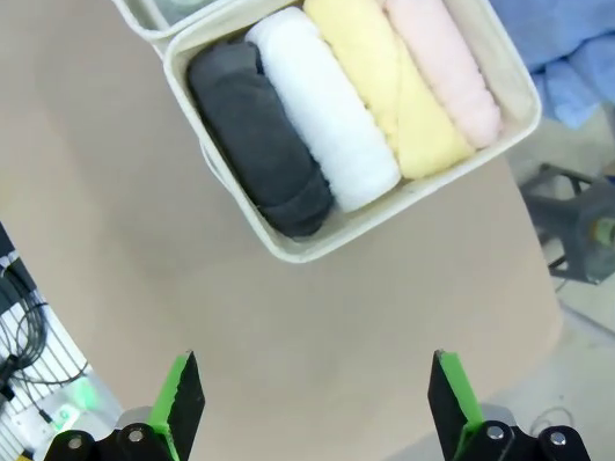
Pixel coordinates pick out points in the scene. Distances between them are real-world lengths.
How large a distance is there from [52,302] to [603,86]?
2.516 ft

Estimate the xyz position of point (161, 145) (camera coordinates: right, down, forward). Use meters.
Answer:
(-0.165, -0.098, 0.452)

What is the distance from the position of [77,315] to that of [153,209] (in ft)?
0.577

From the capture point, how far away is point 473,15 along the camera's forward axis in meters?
0.343

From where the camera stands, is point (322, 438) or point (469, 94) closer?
point (469, 94)

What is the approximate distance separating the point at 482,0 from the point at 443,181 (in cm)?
17.6

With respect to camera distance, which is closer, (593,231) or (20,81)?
(20,81)

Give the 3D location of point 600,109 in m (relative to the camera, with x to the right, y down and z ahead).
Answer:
(1.272, -0.543, 1.465)

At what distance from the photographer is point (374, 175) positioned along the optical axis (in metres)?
0.395

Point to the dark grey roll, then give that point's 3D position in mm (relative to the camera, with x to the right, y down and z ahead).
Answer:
(262, 136), at (-42, -88, 382)

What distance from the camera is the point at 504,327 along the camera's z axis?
528mm

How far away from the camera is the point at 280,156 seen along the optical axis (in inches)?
15.37

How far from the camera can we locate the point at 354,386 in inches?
20.52

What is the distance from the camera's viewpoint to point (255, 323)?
49.5cm

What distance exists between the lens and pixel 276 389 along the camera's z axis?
20.16 inches

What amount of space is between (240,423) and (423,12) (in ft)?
1.757

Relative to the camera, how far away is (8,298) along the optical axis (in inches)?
22.96

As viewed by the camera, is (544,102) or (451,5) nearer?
(451,5)
